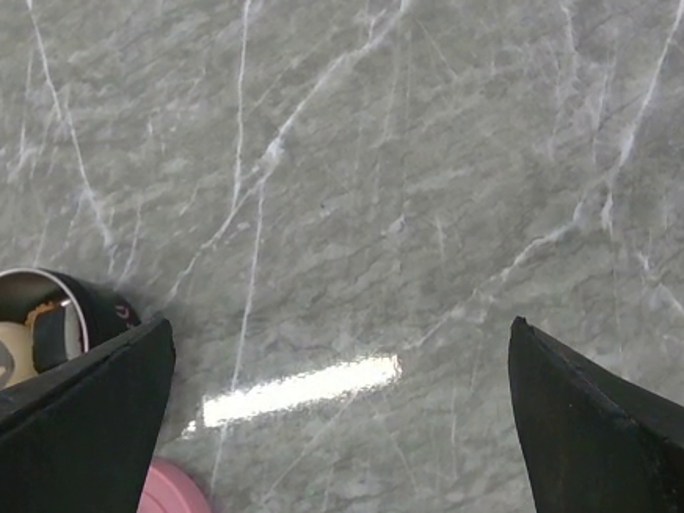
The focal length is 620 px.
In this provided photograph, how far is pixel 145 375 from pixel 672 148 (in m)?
0.32

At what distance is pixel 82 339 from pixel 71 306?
0.02 metres

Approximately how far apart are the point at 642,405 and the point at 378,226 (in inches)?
11.78

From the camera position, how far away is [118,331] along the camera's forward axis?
1.271ft

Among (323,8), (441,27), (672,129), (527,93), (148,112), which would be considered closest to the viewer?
(672,129)

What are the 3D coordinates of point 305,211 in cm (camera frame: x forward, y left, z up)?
(40.6, 2.4, 3.0)

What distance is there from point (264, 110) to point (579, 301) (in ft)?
0.80

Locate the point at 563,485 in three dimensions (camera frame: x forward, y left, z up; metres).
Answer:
(0.106, -0.039, -0.040)

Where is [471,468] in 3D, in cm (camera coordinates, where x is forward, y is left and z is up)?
(33.7, -7.1, -11.7)

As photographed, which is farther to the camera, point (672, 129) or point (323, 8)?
point (323, 8)

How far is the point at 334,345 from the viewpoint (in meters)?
0.38

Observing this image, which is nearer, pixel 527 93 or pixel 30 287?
pixel 527 93

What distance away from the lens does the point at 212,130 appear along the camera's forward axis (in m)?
0.44

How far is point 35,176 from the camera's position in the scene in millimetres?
490

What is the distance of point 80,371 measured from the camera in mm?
108

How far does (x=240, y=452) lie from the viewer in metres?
0.38

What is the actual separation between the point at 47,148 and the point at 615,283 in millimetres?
426

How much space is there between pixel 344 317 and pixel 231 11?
0.25 m

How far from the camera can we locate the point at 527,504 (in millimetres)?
324

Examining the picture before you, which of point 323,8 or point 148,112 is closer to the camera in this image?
point 323,8

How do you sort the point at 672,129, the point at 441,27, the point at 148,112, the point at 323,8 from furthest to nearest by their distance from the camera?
1. the point at 148,112
2. the point at 323,8
3. the point at 441,27
4. the point at 672,129

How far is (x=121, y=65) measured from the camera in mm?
486

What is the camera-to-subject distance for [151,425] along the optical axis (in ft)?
0.44
